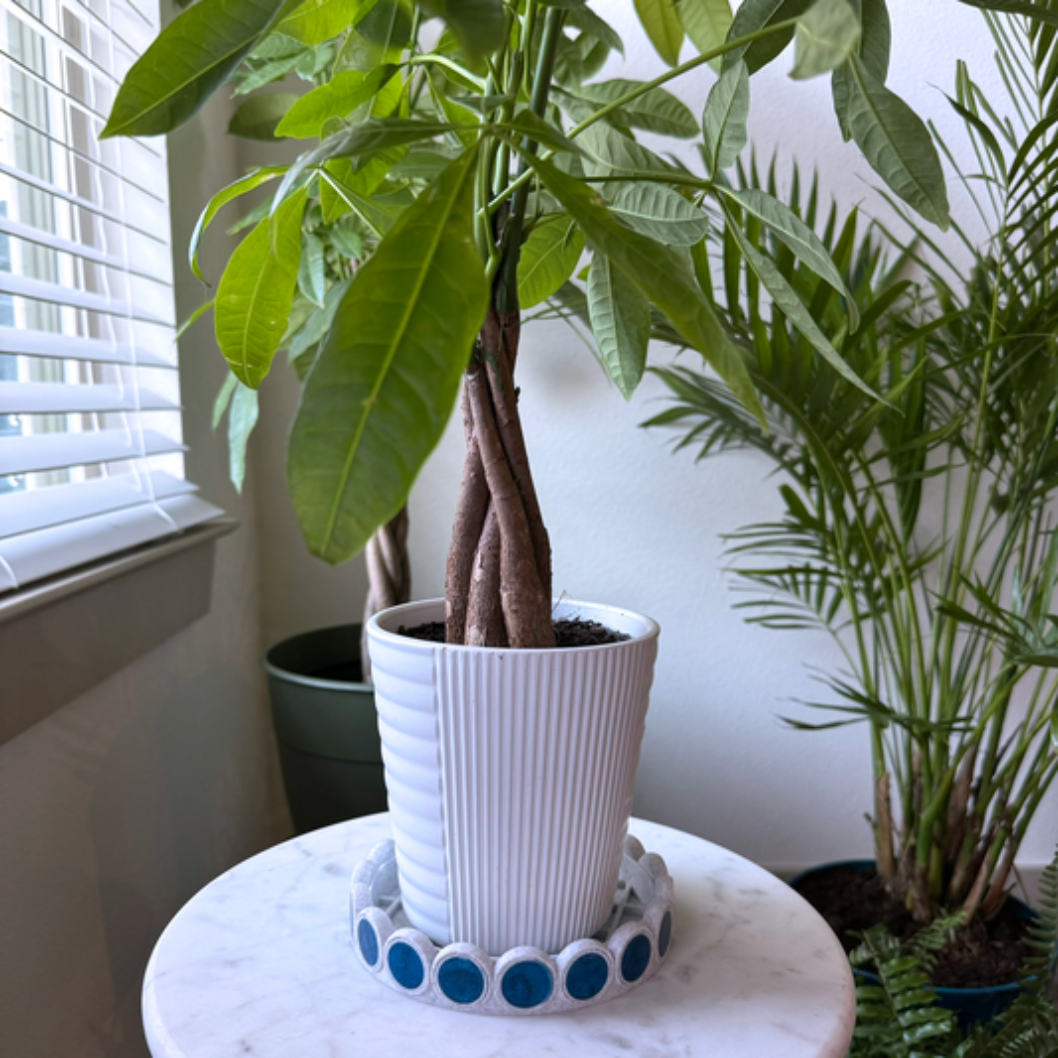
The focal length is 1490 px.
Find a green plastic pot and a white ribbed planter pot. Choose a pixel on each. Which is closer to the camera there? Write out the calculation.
Green plastic pot: pixel (326, 727), depth ≈ 138.7 cm
White ribbed planter pot: pixel (511, 775), depth ≈ 81.6 cm
Depths: 81.6 < 138.7
Answer: white ribbed planter pot
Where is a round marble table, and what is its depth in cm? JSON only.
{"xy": [334, 1005], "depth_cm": 82.6}
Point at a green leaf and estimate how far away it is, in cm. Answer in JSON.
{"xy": [388, 368], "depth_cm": 65.1}
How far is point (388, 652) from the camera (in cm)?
83.3
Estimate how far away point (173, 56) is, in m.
0.698
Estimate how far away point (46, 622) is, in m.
1.022
